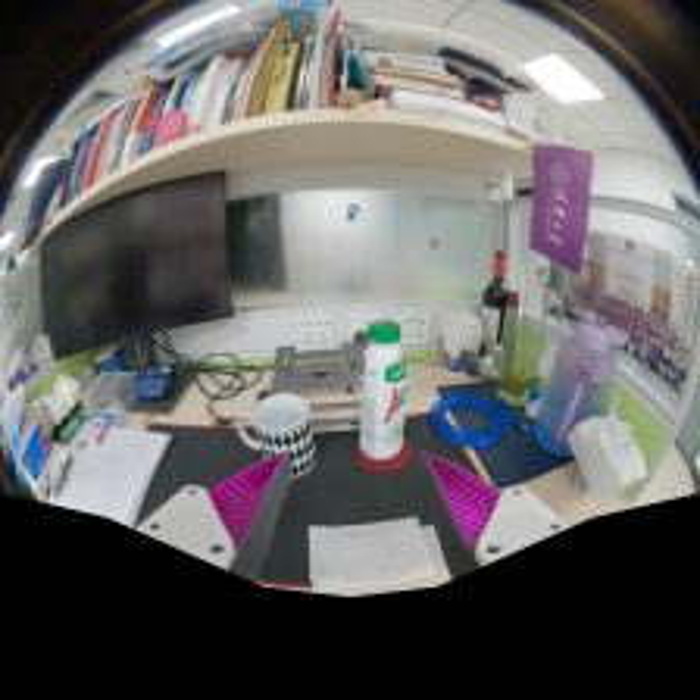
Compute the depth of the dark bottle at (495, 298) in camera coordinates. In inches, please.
Looks like 22.5 in.
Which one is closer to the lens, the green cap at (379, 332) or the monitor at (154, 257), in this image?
I'd say the green cap.
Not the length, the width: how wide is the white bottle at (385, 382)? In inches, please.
Something like 2.3 in.
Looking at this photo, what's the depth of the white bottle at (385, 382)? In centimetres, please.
About 33.5 cm.
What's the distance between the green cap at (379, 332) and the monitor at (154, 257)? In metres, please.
They're about 0.485 m apart.
